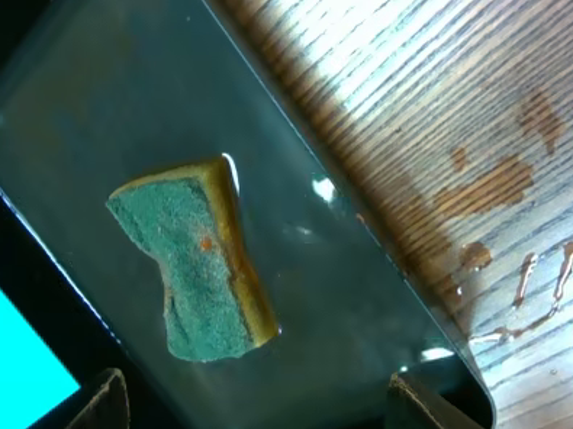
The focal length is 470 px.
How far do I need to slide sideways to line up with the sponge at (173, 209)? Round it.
Left by 4 centimetres
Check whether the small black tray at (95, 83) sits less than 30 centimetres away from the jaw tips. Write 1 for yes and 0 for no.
1
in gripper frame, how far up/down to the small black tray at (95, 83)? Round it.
Up by 4 centimetres
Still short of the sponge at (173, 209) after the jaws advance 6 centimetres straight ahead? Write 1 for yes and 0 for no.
1
